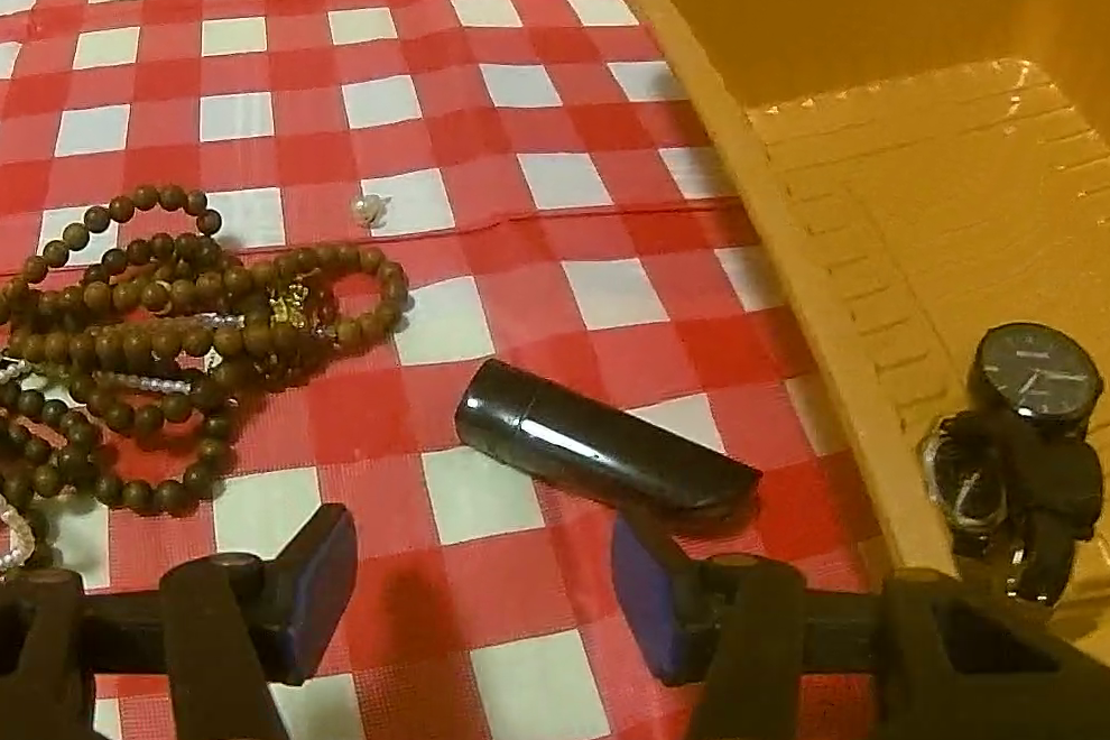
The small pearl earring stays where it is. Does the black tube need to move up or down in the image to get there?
up
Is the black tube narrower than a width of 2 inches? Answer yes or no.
yes
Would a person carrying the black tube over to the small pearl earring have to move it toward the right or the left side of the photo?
left
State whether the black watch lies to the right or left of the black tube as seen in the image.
right
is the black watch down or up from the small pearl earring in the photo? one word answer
down
